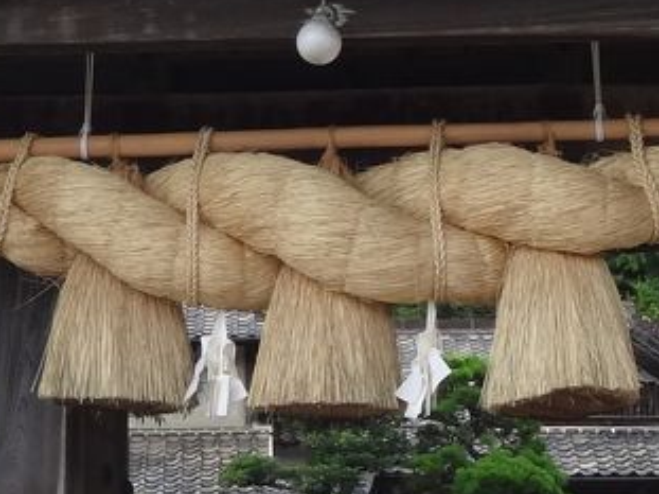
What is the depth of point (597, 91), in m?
8.086
